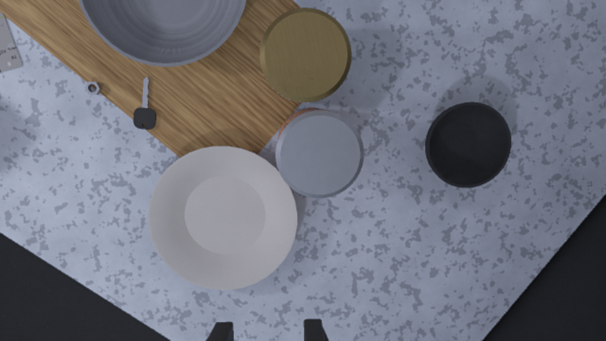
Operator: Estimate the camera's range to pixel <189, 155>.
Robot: About 17.6 inches.
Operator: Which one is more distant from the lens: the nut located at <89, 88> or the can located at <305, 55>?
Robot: The nut.
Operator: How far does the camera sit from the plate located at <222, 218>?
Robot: About 18.8 inches.
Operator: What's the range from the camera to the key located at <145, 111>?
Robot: About 18.0 inches.
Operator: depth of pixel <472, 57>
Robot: About 18.3 inches.
